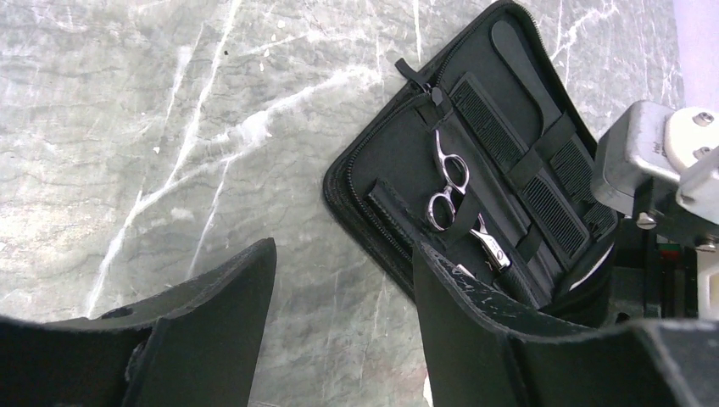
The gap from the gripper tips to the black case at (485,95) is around 175 mm.
